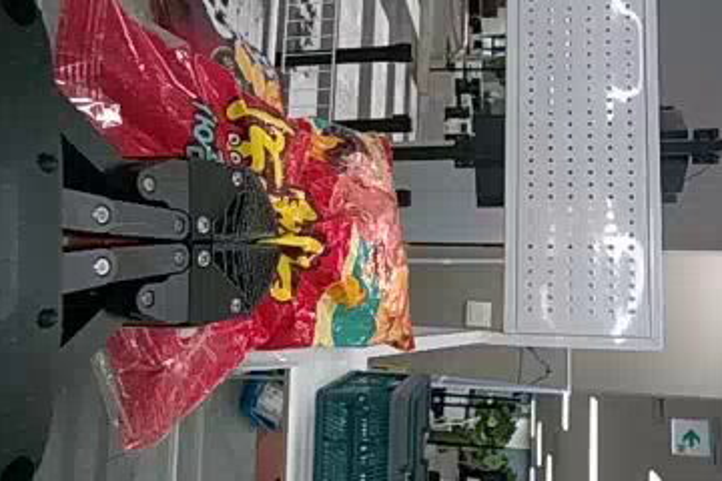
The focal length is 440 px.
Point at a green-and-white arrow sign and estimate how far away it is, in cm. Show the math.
Position in the image: (692, 439)
Edge pixels: (672, 437), (710, 437)
Size in the image = 710 - 672 = 38 px
Actual size ≈ 23.2 cm
Depth = focal length × actual size / size in the image = 440 × 23.2 / 38 = 268.6 cm
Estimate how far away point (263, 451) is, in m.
2.38
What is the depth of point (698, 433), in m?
2.80
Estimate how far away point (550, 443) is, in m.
3.01
